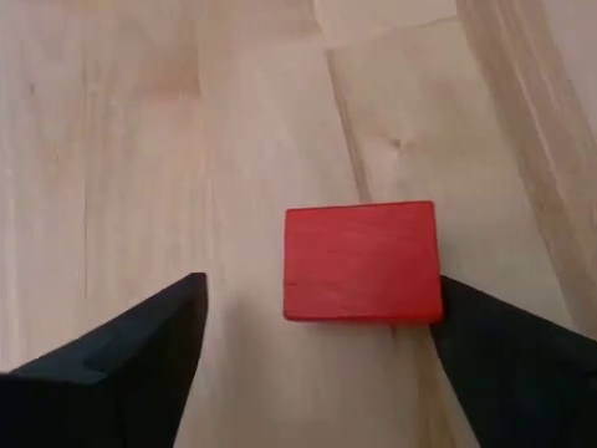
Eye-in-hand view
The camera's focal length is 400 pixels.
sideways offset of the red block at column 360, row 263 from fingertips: Right by 0.008 meters.
